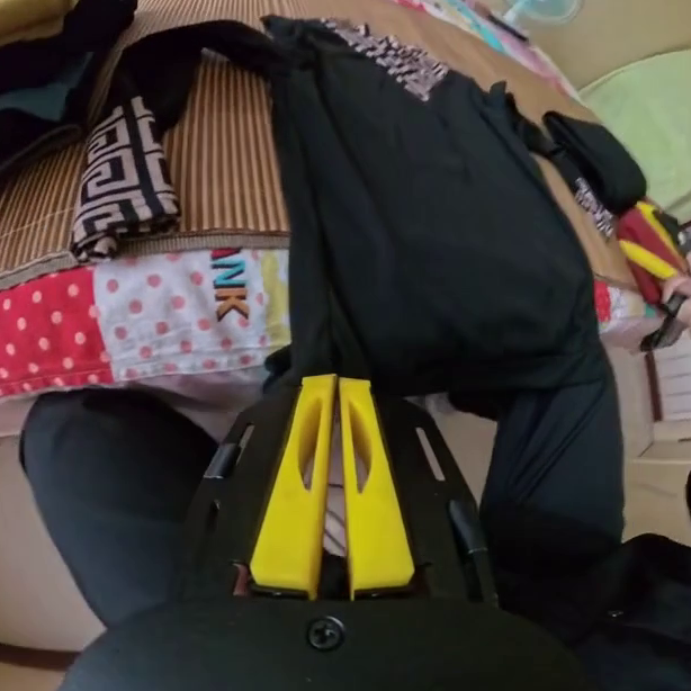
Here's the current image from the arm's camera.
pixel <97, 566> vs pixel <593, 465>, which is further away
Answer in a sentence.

When pixel <97, 566> and pixel <593, 465> are compared by camera distance, the farther is pixel <593, 465>.

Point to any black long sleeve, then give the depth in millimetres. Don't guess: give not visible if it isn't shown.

<425, 207>, 326 millimeters

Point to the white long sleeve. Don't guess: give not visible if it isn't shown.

not visible

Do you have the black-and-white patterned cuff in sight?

Yes.

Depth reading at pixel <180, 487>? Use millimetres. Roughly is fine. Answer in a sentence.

In camera coordinates, pixel <180, 487> has a depth of 229 millimeters.

